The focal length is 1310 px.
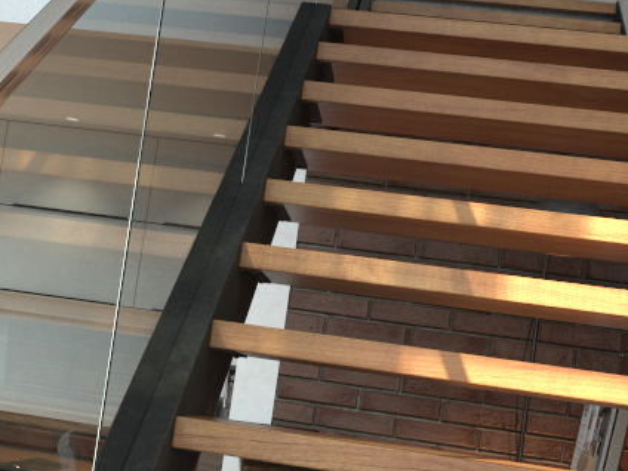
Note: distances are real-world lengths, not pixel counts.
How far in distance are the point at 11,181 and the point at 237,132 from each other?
146 centimetres

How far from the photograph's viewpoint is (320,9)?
12.9ft

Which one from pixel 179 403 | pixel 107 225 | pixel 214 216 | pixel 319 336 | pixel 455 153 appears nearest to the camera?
pixel 107 225

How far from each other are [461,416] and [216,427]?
285 centimetres

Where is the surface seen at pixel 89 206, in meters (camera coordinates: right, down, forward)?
(-0.27, -0.03, 1.54)

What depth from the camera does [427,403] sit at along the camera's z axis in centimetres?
484

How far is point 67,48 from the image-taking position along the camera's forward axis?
137 cm

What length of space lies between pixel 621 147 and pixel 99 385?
2159mm

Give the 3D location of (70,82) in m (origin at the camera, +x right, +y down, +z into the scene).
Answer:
(-0.26, -0.16, 1.39)

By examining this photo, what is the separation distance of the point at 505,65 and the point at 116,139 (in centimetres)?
220

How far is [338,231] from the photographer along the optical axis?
4.94 m

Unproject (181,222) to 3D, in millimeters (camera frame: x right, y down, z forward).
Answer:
(-219, -21, 2165)

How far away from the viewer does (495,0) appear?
627 centimetres

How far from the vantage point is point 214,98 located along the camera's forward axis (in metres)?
2.34

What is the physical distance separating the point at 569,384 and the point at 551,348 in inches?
101

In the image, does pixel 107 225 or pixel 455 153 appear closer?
pixel 107 225

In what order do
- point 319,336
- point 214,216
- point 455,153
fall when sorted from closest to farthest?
1. point 319,336
2. point 214,216
3. point 455,153

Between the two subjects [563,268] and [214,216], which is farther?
[563,268]

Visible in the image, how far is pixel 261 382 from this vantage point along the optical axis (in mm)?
4879

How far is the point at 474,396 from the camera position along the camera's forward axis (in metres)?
4.83

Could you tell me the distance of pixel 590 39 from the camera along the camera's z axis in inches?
154

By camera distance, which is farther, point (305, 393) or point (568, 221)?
point (305, 393)

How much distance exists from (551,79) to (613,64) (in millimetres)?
470
